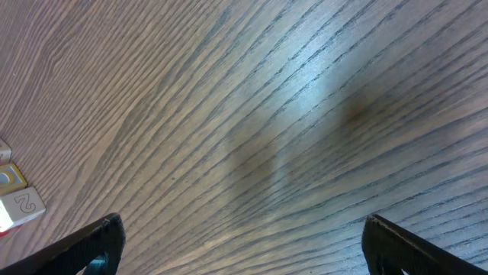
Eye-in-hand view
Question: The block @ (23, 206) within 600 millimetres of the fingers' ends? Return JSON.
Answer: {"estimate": true}

